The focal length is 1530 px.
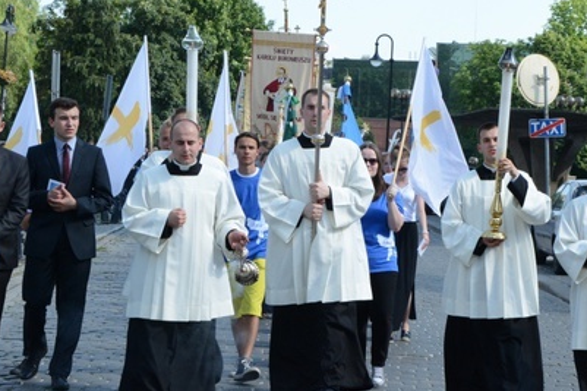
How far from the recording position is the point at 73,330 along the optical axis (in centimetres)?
1038

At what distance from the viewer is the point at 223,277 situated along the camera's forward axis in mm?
9456

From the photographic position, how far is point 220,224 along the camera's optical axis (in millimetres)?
9463

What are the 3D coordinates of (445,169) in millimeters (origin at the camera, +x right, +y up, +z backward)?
(1318, 228, -13193)

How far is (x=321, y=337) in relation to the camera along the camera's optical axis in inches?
388

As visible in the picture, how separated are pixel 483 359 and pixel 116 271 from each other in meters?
13.8

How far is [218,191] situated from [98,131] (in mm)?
65218

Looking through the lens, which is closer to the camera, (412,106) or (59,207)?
(59,207)

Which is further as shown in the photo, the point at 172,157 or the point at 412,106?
the point at 412,106

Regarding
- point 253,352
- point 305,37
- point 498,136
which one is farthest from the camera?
point 305,37

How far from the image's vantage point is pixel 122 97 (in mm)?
14723

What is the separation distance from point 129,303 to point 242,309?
2.15 metres

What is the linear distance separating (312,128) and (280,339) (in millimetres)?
1394

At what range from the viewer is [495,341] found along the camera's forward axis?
31.9 feet

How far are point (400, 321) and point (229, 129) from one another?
20.7 feet

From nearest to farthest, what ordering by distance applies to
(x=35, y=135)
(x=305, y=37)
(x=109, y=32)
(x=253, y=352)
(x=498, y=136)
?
(x=498, y=136) < (x=253, y=352) < (x=35, y=135) < (x=305, y=37) < (x=109, y=32)

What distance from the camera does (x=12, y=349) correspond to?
1289cm

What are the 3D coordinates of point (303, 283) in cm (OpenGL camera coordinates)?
(7, -58, -1004)

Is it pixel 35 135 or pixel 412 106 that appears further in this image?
pixel 35 135

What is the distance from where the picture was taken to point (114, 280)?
21198 millimetres

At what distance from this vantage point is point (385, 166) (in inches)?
539

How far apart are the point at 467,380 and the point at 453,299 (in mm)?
528

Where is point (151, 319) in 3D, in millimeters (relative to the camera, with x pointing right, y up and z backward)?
(-844, -739, -9158)
